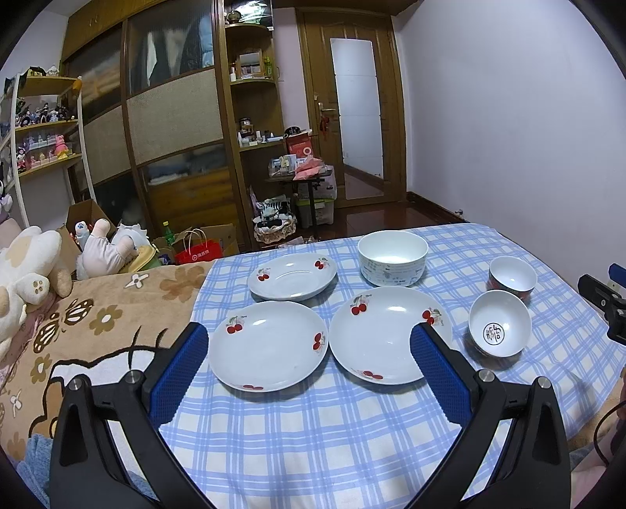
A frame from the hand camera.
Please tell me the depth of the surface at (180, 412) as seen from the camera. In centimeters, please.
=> 25.3 cm
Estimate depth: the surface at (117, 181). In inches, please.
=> 49.9 in
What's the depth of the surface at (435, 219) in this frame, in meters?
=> 1.871 m
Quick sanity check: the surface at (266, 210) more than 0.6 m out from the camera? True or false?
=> true
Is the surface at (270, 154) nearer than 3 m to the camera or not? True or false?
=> true
